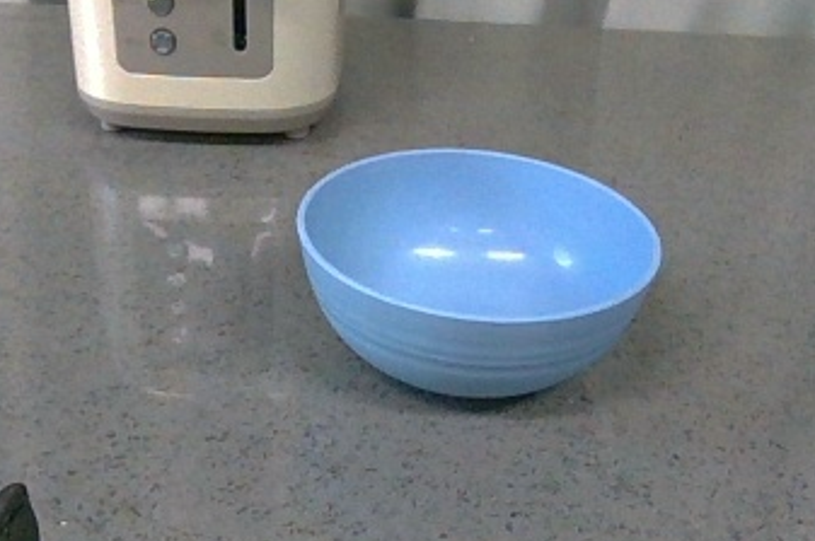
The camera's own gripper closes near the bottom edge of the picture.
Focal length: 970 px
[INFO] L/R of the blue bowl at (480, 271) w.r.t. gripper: right
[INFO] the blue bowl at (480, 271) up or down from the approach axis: down
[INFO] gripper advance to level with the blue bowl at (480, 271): 12.0 inches
